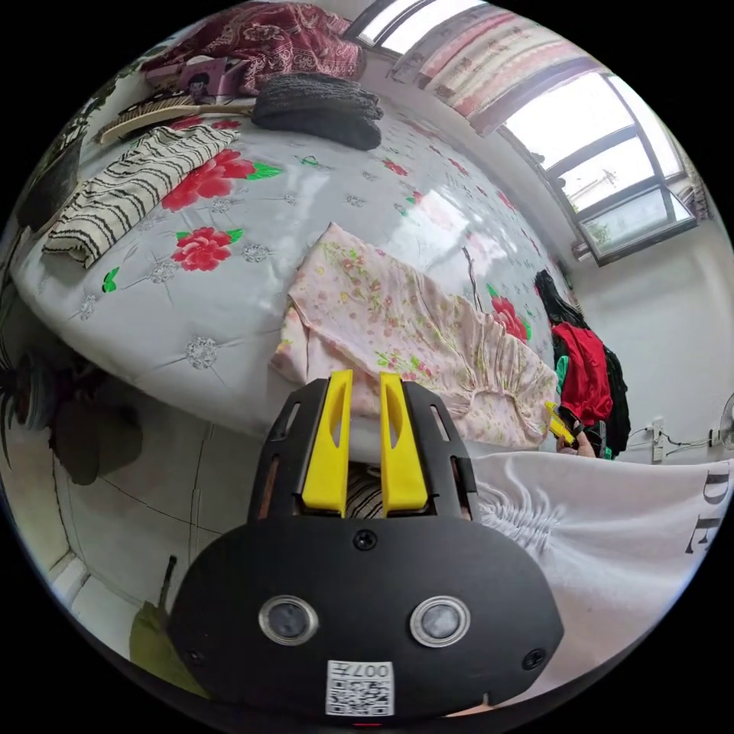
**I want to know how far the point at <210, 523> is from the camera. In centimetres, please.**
Close to 60.1 cm.

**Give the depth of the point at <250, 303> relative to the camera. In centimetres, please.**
I'd estimate 19.6 cm.

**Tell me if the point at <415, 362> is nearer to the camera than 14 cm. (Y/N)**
N.

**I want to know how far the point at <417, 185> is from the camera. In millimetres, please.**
Roughly 427 mm.

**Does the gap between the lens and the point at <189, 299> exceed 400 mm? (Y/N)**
N.

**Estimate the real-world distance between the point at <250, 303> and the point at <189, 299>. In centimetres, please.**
roughly 6.7 cm

